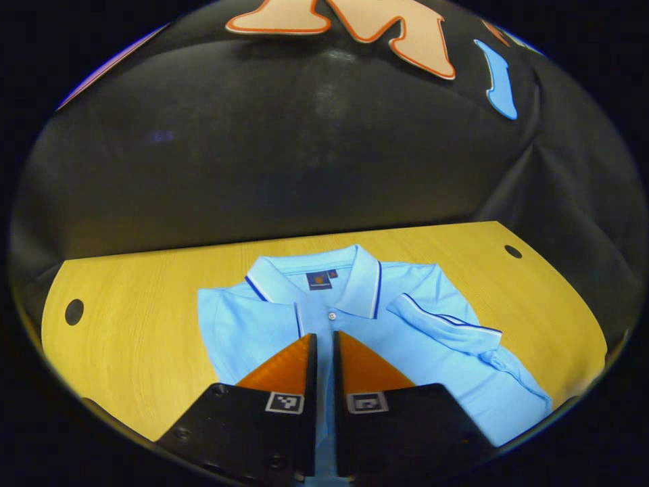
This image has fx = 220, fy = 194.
1. the depth at the spot at (192, 123)?
0.162 metres
2. The spot at (275, 297) is how far from the camera?
0.216 metres
3. In this photo, does the spot at (476, 297) lie less than 0.1 metres from the point the shot was taken from?
No
4. what's the real distance the spot at (372, 111) to the spot at (177, 264)
0.336 metres
5. Using depth, how far is the spot at (362, 274) from the spot at (401, 228)?
0.152 metres
6. The spot at (372, 111) — depth?
0.216 metres
7. Camera distance of the spot at (362, 274)?
0.254 metres
8. Find which of the spot at (401, 228) and the spot at (177, 264) lies farther from the camera.
The spot at (401, 228)
